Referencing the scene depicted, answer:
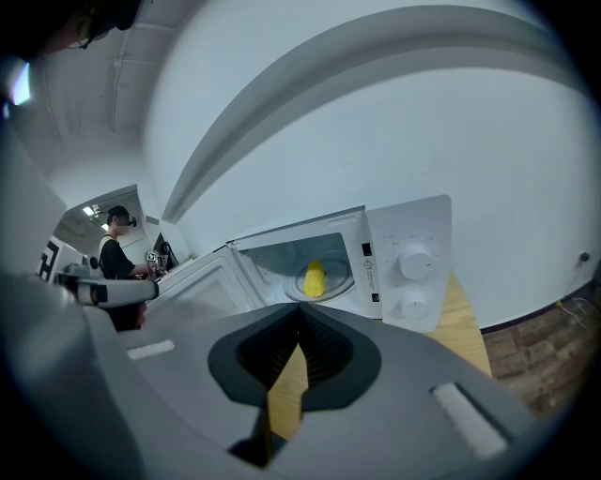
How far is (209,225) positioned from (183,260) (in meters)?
1.25

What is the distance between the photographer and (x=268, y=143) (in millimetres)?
590

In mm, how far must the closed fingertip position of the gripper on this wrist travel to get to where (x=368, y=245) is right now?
147

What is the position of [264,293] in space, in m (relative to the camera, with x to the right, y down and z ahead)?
(-0.110, 0.178, 0.409)

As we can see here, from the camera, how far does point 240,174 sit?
2.424 ft

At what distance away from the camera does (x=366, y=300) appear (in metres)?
0.24

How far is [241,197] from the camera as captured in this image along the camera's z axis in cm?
80.3

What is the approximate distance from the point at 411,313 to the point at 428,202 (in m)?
0.15

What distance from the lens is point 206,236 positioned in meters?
1.26

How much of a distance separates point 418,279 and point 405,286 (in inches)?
0.81

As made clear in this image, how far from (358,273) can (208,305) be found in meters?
0.35

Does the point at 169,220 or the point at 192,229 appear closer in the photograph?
the point at 192,229

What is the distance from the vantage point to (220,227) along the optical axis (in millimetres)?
1052

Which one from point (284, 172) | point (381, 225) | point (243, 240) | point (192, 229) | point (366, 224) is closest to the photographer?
point (381, 225)

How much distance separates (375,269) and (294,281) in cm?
30.2

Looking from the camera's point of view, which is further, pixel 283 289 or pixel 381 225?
pixel 283 289

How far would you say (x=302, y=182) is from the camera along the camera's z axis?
1.930ft

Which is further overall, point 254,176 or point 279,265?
point 254,176

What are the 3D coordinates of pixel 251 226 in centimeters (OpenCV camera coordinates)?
(-30.8, -6.0, 86.0)

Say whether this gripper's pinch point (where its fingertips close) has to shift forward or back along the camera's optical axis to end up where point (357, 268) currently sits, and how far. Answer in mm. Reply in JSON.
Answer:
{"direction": "forward", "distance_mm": 117}

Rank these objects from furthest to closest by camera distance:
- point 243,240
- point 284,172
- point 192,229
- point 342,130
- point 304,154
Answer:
point 192,229 → point 284,172 → point 304,154 → point 342,130 → point 243,240

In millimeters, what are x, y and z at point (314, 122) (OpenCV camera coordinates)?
(54, -442, 463)

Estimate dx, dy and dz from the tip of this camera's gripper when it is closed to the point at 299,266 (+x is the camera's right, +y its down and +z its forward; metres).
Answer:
(0.002, 0.064, 0.423)

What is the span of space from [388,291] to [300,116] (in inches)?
25.53

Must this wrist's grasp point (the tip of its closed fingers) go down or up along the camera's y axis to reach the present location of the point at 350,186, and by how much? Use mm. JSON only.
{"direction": "up", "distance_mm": 241}

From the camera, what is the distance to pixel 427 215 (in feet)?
0.39

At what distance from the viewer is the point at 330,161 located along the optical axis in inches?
19.76
